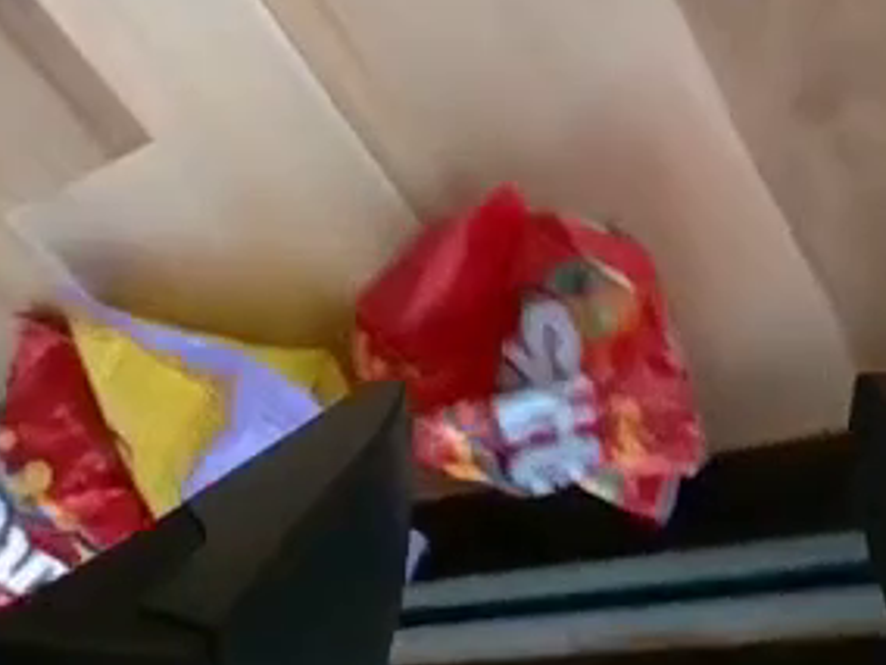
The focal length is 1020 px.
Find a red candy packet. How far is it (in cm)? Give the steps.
Pixel: (513, 320)
Edges: (372, 285), (696, 423)
Apparent size = √((696 - 372)² + (423 - 285)²) = 352 px
True size ≈ 5.1 cm
Depth = focal length · true size / apparent size = 1020 · 5.1 / 352 = 14.8 cm
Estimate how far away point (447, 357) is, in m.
0.14
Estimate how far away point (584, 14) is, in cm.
12.7
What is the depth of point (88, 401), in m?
0.19
